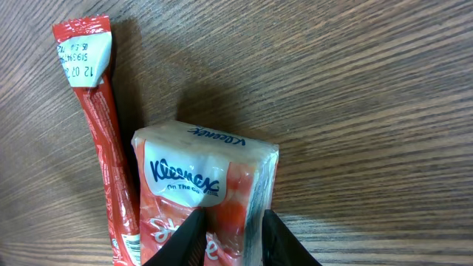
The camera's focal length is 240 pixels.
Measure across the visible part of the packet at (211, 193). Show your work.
Real size ≈ 5.5 cm
Edges: (140, 191), (271, 196)
Apparent size = √((271 − 140)² + (196 − 191)²) = 131 px
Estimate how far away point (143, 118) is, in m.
0.123
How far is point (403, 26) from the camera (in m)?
0.069
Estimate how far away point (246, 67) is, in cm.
9.3
